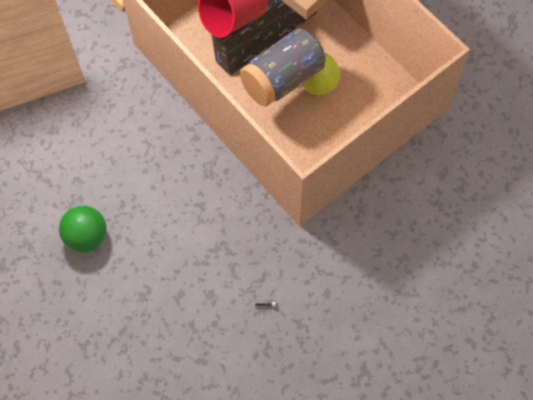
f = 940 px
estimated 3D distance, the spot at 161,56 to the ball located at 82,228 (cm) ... 29
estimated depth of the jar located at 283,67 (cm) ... 131
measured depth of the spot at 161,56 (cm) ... 139
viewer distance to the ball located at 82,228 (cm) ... 130
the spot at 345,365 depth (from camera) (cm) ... 129
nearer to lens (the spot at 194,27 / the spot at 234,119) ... spot at 234,119
